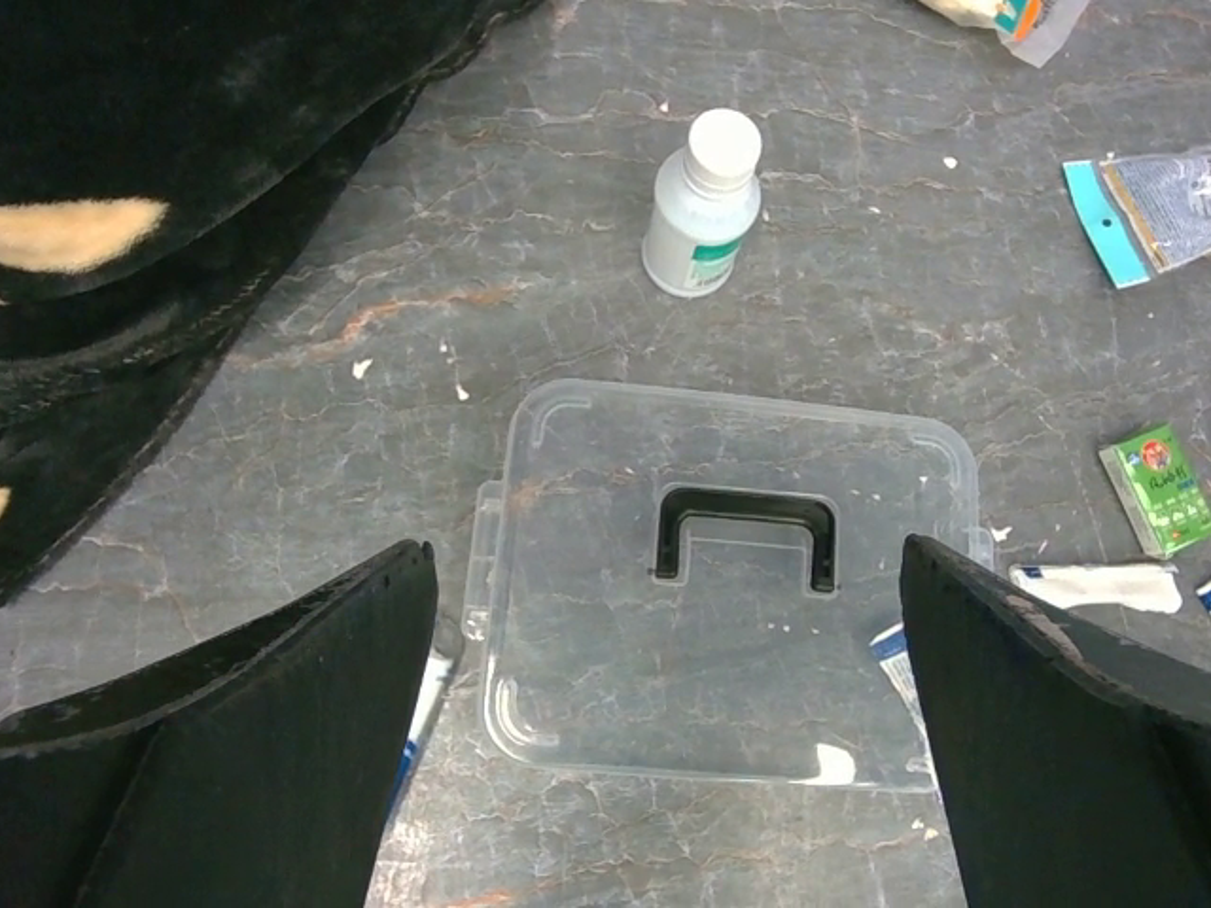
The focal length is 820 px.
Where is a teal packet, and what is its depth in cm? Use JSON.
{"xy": [1155, 199], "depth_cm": 43.8}
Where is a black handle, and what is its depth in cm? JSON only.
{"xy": [687, 502], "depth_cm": 35.7}
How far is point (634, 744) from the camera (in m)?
0.356
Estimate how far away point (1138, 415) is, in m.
0.424
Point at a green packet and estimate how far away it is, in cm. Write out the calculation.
Pixel: (1149, 471)
Opposite edges: (1134, 438), (1185, 548)
Size in pixels = sqrt((1185 - 1134)^2 + (548 - 438)^2) = 121 px
Real size: about 5.7 cm
Distance = focal length * real size / size in pixels = 820 * 5.7 / 121 = 38.6 cm
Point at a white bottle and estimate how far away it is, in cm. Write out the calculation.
Pixel: (710, 193)
Opposite edges: (656, 193), (758, 214)
Size in pixels = sqrt((758 - 656)^2 + (214 - 193)^2) = 104 px
Real size: about 4.4 cm
Distance = focal length * real size / size in pixels = 820 * 4.4 / 104 = 34.7 cm
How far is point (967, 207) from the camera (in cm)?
43.9
